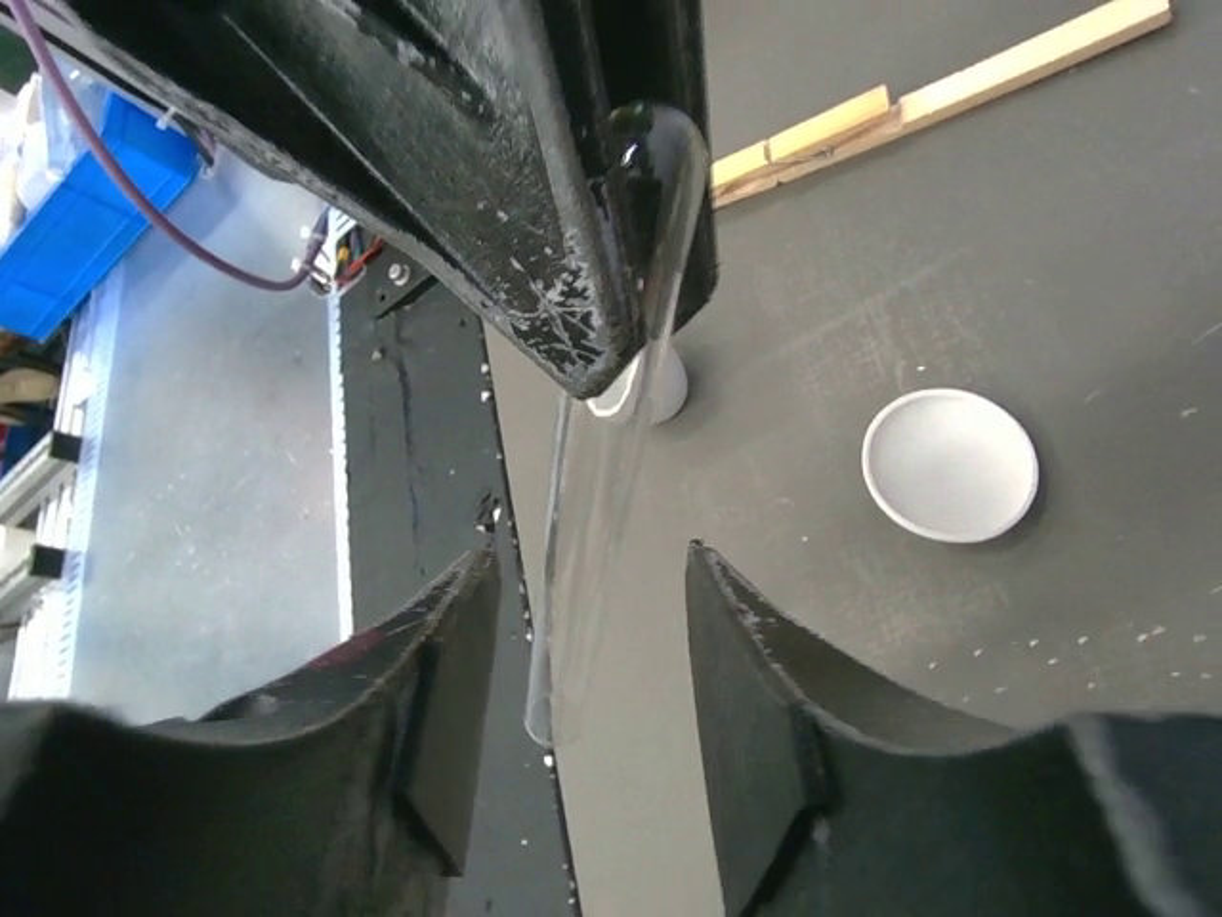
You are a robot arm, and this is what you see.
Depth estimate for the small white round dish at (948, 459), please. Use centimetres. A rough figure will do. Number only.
24

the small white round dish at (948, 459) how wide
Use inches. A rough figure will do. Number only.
2

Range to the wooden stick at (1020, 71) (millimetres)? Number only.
265

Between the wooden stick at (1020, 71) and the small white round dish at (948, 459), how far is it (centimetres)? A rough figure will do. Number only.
15

